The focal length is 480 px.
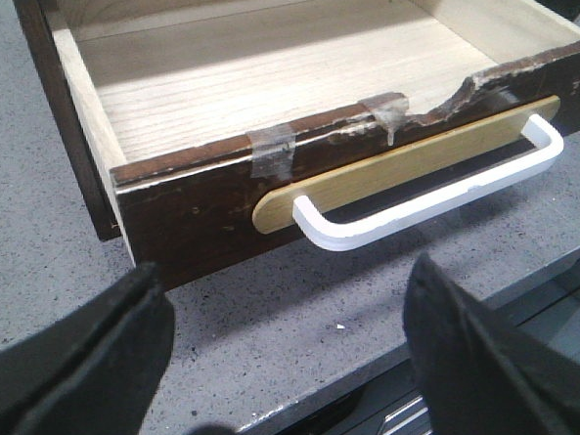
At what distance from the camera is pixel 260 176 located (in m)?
0.209

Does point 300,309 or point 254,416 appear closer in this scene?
point 254,416

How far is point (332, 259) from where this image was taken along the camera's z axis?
1.283 feet

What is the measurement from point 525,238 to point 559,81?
0.588ft

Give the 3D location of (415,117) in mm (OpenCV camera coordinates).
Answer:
(63, -50, 238)

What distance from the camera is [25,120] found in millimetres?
494

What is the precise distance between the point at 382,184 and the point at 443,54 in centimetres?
19.1

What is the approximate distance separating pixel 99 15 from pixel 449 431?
36.9 cm

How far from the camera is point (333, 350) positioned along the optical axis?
34.1cm

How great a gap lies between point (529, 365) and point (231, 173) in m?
0.145

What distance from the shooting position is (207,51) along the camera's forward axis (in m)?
0.370

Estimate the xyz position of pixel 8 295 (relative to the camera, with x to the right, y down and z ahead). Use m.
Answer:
(-0.206, 0.057, 0.358)

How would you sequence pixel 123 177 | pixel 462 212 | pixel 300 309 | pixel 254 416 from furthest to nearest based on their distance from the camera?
pixel 462 212
pixel 300 309
pixel 254 416
pixel 123 177

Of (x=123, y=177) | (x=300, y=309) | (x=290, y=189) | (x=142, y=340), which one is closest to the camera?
(x=142, y=340)

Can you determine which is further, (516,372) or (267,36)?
(267,36)

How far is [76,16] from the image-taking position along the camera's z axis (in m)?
0.348

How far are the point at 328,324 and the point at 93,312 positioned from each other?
28.2 centimetres

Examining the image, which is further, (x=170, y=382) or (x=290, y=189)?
(x=170, y=382)

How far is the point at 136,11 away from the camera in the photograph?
1.200ft

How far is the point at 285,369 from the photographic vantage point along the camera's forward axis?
13.01 inches

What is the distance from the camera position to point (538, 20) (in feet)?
1.104

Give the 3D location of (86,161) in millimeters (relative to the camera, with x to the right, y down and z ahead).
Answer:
(-143, -39, 337)

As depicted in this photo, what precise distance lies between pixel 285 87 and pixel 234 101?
1.57 inches
